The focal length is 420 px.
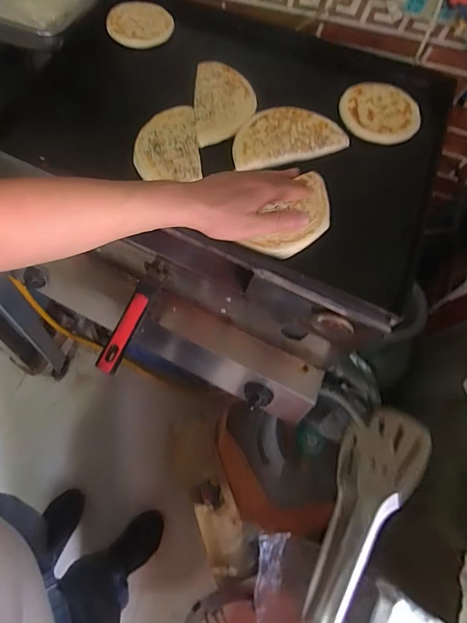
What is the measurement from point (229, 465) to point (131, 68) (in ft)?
3.03

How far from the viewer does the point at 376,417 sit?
1.417 feet

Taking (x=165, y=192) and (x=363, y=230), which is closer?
(x=165, y=192)

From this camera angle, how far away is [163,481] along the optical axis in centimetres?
145.8

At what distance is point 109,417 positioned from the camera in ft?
4.99

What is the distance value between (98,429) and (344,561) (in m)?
1.25

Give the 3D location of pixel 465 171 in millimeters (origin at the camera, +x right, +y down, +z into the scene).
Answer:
(555, -383, 1162)

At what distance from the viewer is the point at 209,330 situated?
82.9 cm

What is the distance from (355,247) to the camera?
0.89 m

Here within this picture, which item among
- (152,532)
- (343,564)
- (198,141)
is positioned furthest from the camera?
(152,532)

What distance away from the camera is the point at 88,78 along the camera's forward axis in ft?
2.82

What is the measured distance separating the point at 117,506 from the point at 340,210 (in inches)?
43.90

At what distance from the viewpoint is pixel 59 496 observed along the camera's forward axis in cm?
138.2

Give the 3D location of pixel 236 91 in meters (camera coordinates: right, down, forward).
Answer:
(-0.003, -0.392, 0.689)

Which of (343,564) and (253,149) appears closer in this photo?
(343,564)

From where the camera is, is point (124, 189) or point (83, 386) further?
point (83, 386)

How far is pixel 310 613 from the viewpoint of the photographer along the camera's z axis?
39.9cm

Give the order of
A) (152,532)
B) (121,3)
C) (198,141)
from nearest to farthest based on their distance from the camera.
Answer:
(198,141) → (121,3) → (152,532)

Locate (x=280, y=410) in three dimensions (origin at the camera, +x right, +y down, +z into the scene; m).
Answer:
(0.061, 0.153, 0.837)

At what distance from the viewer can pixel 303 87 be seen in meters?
0.86

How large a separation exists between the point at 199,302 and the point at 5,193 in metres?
0.45

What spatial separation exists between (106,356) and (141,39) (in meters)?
0.60

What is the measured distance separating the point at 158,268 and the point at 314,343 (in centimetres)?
28.7
